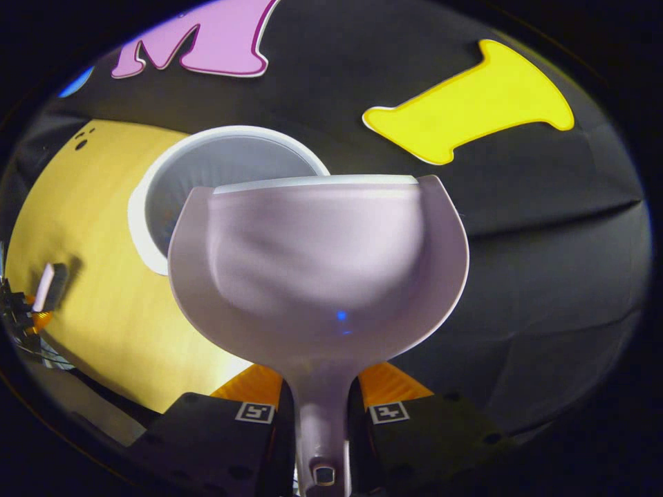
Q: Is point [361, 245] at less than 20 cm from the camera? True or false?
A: True
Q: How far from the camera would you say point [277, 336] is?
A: Approx. 14.1 cm
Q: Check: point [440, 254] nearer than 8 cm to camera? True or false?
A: False
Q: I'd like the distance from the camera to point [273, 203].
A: Approx. 17.1 cm
